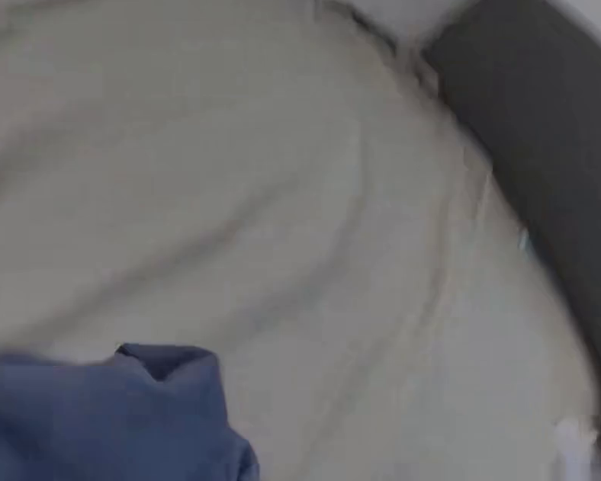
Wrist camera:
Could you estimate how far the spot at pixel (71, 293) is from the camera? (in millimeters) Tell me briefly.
Maybe 180 millimeters.
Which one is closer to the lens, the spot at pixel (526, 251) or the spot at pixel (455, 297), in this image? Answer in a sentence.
Pretty sure it's the spot at pixel (455, 297).
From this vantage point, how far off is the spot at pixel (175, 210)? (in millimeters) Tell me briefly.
Roughly 258 millimeters.
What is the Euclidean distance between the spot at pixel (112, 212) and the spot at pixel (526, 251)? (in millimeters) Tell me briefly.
Looks like 865 millimeters.
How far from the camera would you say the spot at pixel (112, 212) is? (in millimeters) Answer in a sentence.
It's 226 millimeters away.
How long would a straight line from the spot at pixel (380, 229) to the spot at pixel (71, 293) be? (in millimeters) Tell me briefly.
305 millimeters or so.
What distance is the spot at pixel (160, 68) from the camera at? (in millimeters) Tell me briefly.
Close to 357 millimeters.
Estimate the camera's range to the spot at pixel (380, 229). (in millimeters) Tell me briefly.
Looks like 422 millimeters.
